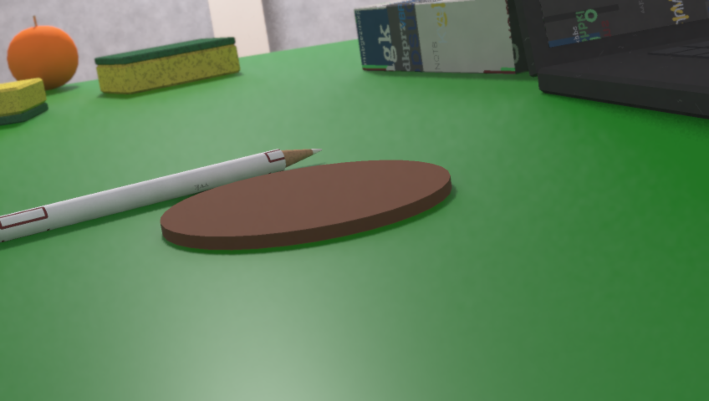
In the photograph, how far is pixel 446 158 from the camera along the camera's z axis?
37.9 centimetres

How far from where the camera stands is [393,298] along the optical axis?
0.233 m

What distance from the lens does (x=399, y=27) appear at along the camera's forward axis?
0.671m

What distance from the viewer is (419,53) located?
0.659m

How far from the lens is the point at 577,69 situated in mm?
471

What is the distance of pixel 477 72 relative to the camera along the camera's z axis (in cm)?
61.1

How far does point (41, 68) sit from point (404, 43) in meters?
0.420

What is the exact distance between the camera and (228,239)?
0.295 m

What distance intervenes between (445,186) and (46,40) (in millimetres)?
715

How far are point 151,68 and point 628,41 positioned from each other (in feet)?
1.385

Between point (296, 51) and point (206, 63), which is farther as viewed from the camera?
point (296, 51)

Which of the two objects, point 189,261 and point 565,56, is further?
point 565,56

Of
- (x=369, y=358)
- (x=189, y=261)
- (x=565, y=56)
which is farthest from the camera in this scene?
(x=565, y=56)

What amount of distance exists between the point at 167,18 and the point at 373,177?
4199 mm

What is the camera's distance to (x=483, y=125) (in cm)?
43.5

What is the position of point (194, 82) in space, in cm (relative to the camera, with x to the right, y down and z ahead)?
(-12.7, -9.4, 83.2)

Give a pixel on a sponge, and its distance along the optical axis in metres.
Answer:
(167,65), 0.822 metres

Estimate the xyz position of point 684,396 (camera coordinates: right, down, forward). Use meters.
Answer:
(0.052, 0.031, 0.164)
